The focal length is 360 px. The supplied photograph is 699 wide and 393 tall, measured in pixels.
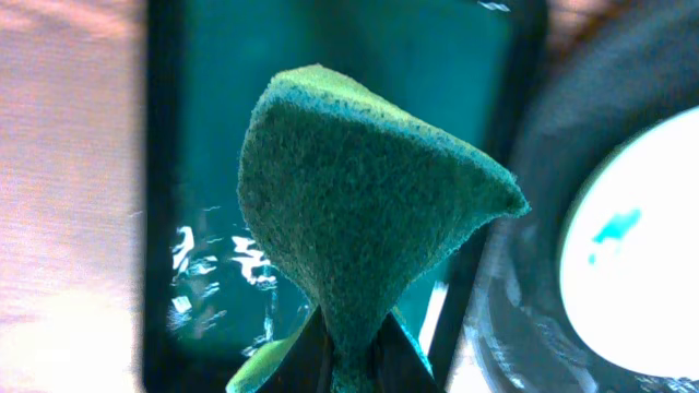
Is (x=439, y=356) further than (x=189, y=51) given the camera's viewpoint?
Yes

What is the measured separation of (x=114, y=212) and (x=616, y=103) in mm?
314

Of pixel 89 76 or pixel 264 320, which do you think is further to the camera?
pixel 264 320

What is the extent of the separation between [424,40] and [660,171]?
0.171 meters

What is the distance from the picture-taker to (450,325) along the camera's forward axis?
0.230 m

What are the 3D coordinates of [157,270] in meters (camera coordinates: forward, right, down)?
(0.211, -0.116, 0.044)

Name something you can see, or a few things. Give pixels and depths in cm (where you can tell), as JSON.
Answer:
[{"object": "plate", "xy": [644, 251], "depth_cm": 23.8}, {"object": "sponge", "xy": [360, 207]}, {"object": "green tray", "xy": [218, 164], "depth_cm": 21.1}]

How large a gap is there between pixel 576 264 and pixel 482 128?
0.384 ft

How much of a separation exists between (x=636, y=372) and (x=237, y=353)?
302mm

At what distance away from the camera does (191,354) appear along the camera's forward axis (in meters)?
0.246

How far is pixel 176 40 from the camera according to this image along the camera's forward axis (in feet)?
0.612

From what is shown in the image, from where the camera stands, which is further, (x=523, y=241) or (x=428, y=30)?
(x=523, y=241)

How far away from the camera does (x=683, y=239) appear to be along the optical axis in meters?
0.237

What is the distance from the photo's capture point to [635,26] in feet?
0.639

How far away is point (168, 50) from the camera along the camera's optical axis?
186mm

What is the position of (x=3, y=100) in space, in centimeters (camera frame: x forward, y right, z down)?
(19.7, -19.5, -5.4)

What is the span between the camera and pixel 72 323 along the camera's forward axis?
239 mm

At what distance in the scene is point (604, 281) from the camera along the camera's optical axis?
0.242 meters
